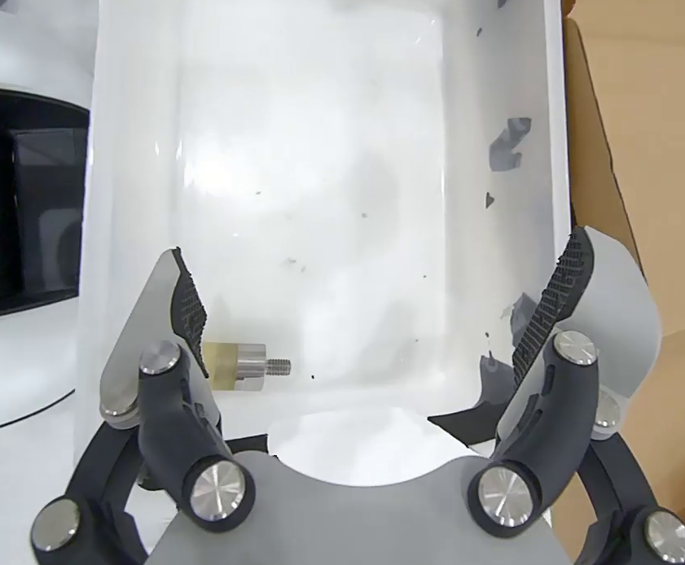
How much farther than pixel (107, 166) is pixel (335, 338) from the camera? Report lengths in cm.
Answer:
10.6 centimeters
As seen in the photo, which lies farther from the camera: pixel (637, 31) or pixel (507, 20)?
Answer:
pixel (637, 31)
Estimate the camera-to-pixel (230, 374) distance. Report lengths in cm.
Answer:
22.6 centimeters
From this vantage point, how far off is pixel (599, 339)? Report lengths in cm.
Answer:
7.8 centimeters
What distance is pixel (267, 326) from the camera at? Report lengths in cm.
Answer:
23.9 centimeters
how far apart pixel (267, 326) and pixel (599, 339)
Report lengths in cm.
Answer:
18.9 centimeters
